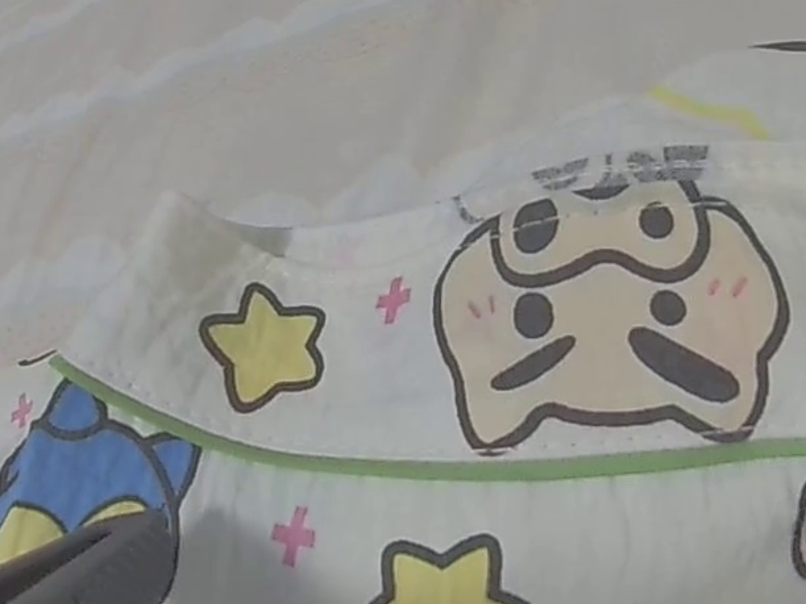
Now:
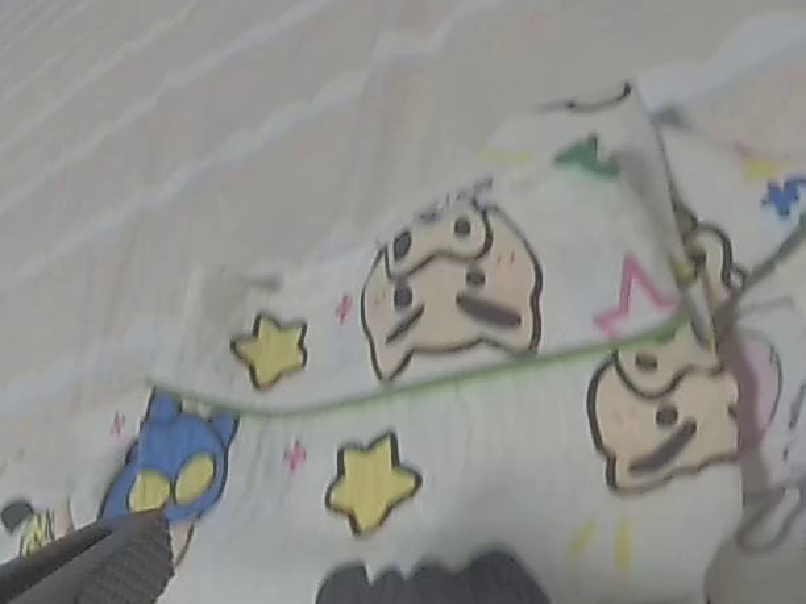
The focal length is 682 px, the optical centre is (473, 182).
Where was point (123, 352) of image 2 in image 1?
[51, 284]
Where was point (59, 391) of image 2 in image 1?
out of view
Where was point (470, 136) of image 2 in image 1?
[603, 69]
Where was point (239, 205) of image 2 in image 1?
[240, 113]
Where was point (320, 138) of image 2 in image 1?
[370, 41]
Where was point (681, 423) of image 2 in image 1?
out of view
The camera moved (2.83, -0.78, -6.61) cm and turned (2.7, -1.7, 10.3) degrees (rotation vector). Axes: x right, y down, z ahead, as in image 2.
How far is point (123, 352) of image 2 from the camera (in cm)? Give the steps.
Match in image 1: (51, 284)
Lens distortion: too large to triangulate
Depth ≈ 23.3 cm
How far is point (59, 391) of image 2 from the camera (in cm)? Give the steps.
Match in image 1: out of view, so can't triangulate
Depth ≈ 23.9 cm
